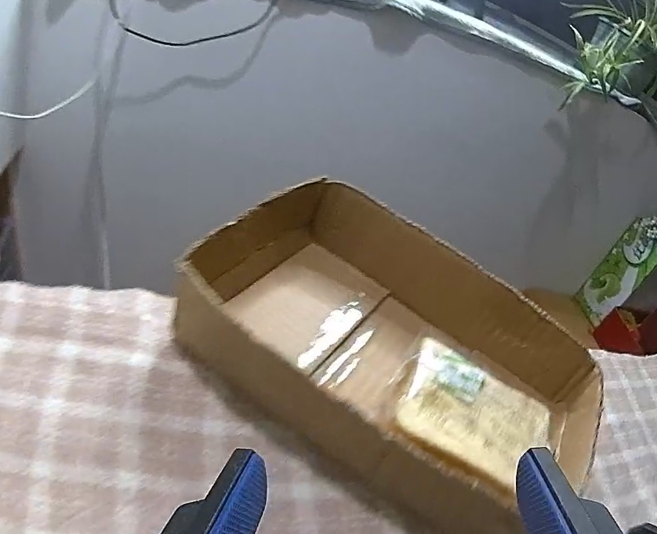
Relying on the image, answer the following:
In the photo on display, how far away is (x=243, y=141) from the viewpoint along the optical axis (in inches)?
26.69

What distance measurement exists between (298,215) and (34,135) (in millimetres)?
512

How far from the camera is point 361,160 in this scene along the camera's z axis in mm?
720

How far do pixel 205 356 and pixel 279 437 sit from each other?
0.212 ft

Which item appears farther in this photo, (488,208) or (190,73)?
(488,208)

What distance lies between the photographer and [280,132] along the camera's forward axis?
67.6cm

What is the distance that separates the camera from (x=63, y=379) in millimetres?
248

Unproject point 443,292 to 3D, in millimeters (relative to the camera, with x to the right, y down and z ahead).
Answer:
(89, 19, 367)

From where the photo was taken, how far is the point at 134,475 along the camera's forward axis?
0.729 ft

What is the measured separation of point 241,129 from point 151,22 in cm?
20.6

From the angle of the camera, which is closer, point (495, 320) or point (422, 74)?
point (495, 320)

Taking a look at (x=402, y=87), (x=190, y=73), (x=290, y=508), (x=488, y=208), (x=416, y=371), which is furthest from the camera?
(x=488, y=208)

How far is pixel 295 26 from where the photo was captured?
0.58 m

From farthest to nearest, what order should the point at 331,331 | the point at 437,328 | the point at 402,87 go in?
the point at 402,87
the point at 437,328
the point at 331,331

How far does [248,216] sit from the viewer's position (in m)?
0.31

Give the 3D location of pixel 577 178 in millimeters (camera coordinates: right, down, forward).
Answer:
(440, -172, 779)

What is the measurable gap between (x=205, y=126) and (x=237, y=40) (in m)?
0.13

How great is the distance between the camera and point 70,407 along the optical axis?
237mm

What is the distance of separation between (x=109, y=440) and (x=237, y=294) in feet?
0.46

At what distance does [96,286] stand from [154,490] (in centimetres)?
67.5

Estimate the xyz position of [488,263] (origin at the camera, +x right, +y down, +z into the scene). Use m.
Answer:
(0.305, -0.011, 0.893)

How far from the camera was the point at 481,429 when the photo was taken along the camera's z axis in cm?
26.0

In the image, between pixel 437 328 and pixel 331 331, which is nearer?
pixel 331 331
